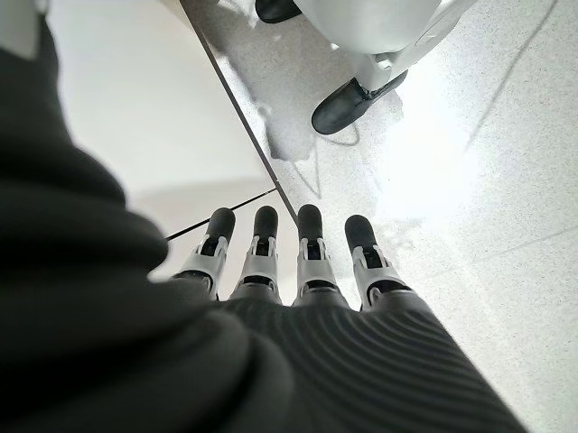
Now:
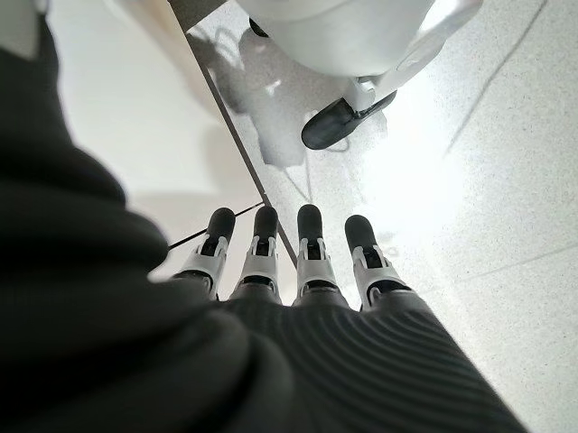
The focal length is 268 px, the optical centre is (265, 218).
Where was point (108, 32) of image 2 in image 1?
[121, 28]
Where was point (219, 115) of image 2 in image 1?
[230, 105]
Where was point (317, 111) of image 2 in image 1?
[327, 94]
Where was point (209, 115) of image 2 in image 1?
[219, 105]
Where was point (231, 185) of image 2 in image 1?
[245, 173]
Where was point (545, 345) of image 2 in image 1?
[566, 322]
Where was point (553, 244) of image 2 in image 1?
[573, 219]
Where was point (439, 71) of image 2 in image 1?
[451, 47]
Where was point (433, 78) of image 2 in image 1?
[445, 54]
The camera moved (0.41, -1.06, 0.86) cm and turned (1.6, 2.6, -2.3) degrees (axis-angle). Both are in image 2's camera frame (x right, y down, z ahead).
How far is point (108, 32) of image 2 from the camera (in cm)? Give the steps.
In image 1: (121, 28)
Lens distortion: small
Corrected for the turn = (121, 28) rotated by (-1.6, -2.6, 2.3) degrees = (116, 29)
Shift in x = 116 - 108 = 8 px, too small to triangulate
Estimated depth: about 30.9 cm
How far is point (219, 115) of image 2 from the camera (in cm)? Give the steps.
In image 1: (230, 105)
Lens distortion: small
Corrected for the turn = (230, 105) rotated by (-1.6, -2.6, 2.3) degrees = (222, 111)
Shift in y = 111 - 115 = -4 px, too small to triangulate
Estimated depth: about 50.2 cm
